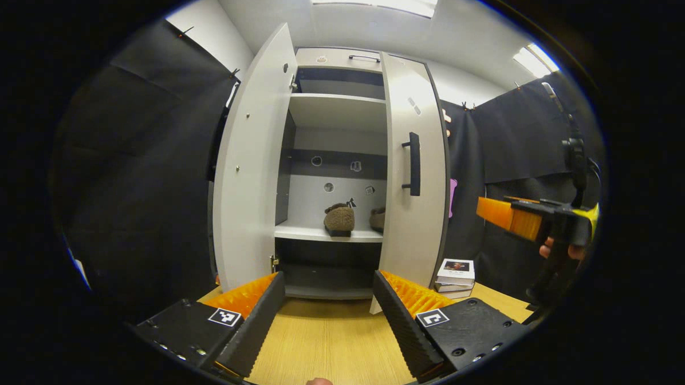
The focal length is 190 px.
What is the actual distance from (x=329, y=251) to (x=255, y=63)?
0.718 meters

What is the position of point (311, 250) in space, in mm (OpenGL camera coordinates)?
(-121, -264, -694)

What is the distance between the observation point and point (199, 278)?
0.680m

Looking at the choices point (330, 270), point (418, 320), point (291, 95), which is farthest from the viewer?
point (330, 270)

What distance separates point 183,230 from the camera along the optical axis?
62.7cm

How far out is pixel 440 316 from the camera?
0.206 feet

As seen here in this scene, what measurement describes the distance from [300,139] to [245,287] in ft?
2.313

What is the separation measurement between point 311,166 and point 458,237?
1.044 m

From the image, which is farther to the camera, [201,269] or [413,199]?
[201,269]

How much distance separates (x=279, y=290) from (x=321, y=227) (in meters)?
0.484

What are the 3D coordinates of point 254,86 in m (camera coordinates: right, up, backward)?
(-0.136, 0.190, -0.218)

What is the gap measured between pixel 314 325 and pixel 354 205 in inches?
21.24

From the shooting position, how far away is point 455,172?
3.337ft

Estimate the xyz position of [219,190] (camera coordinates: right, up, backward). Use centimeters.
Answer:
(-14.8, 0.3, -18.6)

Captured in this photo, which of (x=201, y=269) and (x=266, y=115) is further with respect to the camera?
(x=201, y=269)

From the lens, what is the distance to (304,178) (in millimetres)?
728

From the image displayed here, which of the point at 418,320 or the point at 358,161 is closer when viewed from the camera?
the point at 418,320

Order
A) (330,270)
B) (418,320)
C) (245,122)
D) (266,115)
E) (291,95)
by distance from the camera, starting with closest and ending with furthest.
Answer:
(418,320)
(245,122)
(266,115)
(291,95)
(330,270)

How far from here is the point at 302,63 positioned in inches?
18.44

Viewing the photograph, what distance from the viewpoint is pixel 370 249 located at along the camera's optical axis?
0.720 meters

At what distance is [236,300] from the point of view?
84 millimetres

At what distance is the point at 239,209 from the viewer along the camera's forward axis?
24.3 cm

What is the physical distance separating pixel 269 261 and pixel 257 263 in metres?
0.097
